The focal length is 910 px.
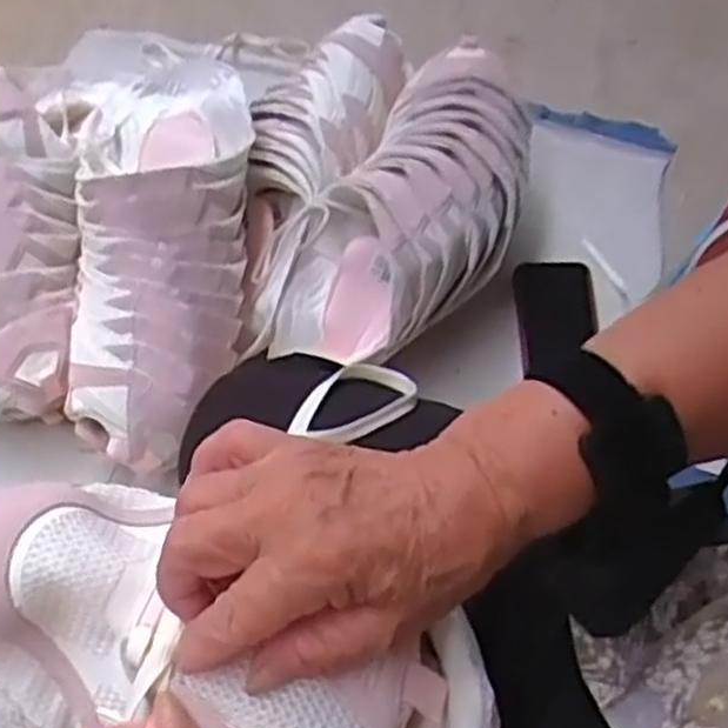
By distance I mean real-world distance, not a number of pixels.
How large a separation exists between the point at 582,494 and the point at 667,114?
0.963 m

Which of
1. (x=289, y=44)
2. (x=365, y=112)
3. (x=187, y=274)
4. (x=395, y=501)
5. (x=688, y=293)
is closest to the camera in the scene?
(x=395, y=501)

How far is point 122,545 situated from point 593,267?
79.1cm

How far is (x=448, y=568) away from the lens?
11.94 inches

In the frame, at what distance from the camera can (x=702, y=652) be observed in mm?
344

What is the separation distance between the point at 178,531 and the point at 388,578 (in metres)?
0.075

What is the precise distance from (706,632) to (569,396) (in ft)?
0.394

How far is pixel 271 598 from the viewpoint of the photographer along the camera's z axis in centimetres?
29.0

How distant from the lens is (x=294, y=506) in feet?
0.978

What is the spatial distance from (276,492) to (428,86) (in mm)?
771

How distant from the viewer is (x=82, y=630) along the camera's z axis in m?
0.345

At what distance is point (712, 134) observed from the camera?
1140 mm

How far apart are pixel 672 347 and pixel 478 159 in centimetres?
64.3

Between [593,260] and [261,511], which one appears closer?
[261,511]

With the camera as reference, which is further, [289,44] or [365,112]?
[289,44]

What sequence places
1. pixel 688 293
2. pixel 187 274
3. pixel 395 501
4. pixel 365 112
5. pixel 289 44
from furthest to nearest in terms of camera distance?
1. pixel 289 44
2. pixel 365 112
3. pixel 187 274
4. pixel 688 293
5. pixel 395 501

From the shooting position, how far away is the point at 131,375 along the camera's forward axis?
806 millimetres

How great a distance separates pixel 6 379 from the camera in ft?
2.769

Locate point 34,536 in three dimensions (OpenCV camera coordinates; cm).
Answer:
(-12.8, 6.7, 34.1)

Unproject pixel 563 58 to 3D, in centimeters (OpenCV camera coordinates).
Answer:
(26.7, -40.8, 128.5)

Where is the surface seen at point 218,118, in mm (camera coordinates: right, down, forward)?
(-148, -246, 938)

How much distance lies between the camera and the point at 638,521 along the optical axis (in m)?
0.329

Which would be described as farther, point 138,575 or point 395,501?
point 138,575
